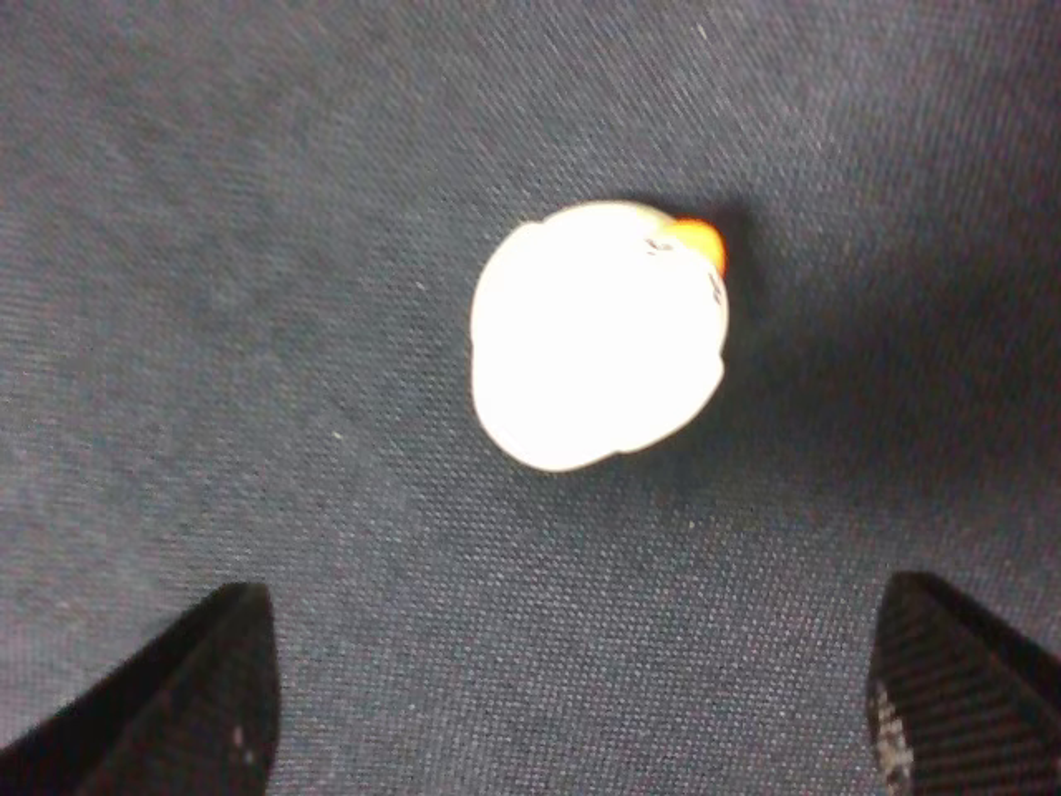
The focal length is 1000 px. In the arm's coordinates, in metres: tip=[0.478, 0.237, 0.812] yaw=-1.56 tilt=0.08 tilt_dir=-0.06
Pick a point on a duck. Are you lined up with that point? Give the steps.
Duck: pixel (597, 332)
Spot straight below the gripper: (555, 467)
Offset right in the picture ~ 0.007 m
Offset up in the picture ~ 0.028 m
Picture right, in the arm's axes = (cos(yaw), sin(yaw)) = (cos(-1.56), sin(-1.56)) = (0.011, -1.000)
Picture up, in the arm's axes = (-sin(yaw), cos(yaw)) = (1.000, 0.011)
Move = offset right * picture right + offset up * picture up = 0.007 * (0.011, -1.000) + 0.028 * (1.000, 0.011) = (0.028, -0.007) m
Target = tip + move = (0.478, 0.237) + (0.028, -0.007) = (0.506, 0.230) m
Length of the move = sqrt(0.028**2 + (-0.007)**2) = 0.029 m
Lined up (within 0.02 m)? 0.029 >= 0.02, so no
